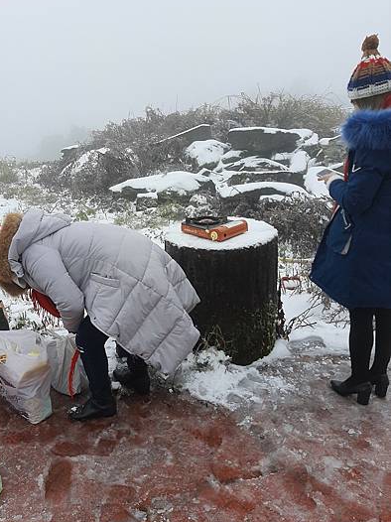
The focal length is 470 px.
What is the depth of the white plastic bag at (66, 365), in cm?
290.4
